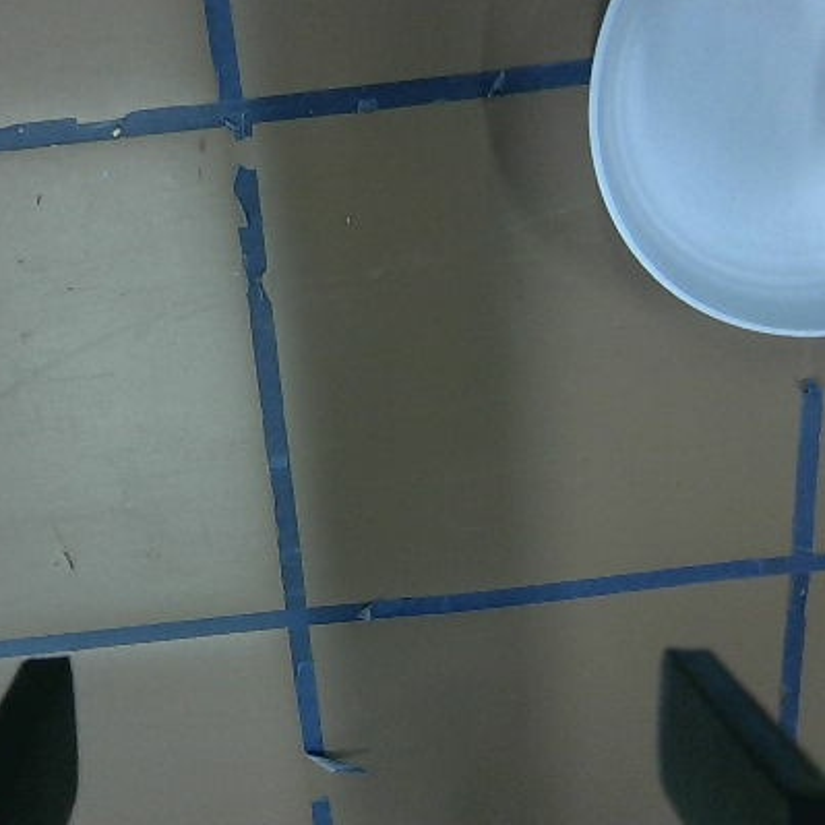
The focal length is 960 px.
How far in front of the end effector tip, along its axis, is the plate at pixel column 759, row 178, in mm? Just the number.
246
In image space from the wrist cam, does the gripper go up or down toward the plate?
up
My fingers vs the plate: how far apart, left to right, in mm? Just the number. Count left as positive.
-184
